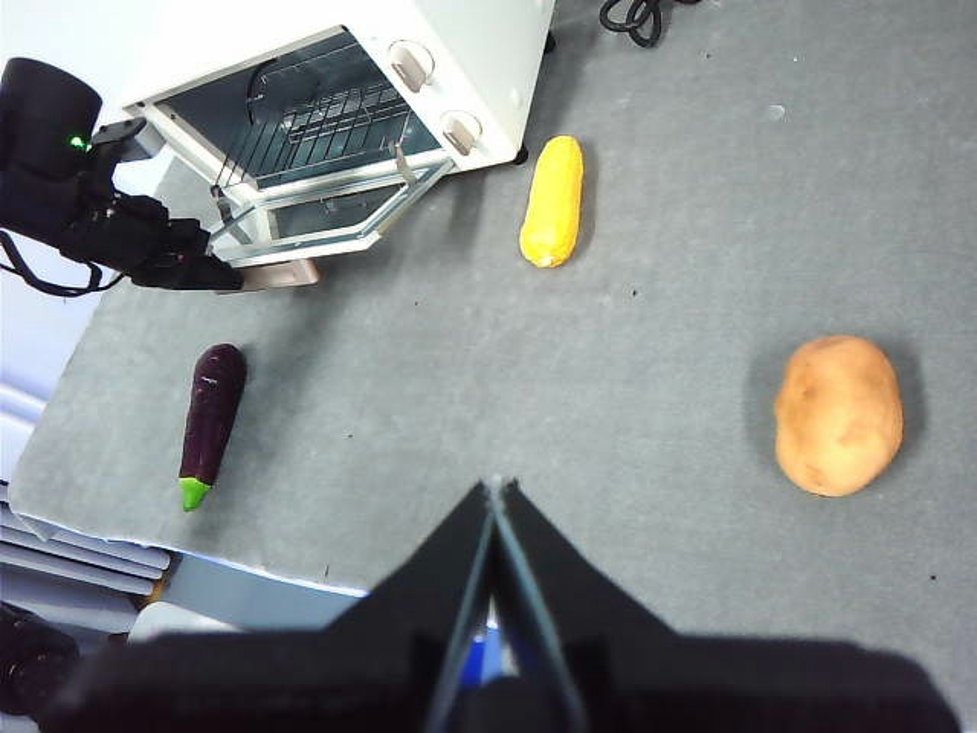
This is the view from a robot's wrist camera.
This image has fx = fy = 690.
> Could you tell me how long the purple eggplant is in the real world? [m]
0.163 metres
> Confirm or deny: the yellow corn cob is wider than 0.02 metres. (Y/N)
Y
> closest to cam between the potato and the yellow corn cob?
the potato
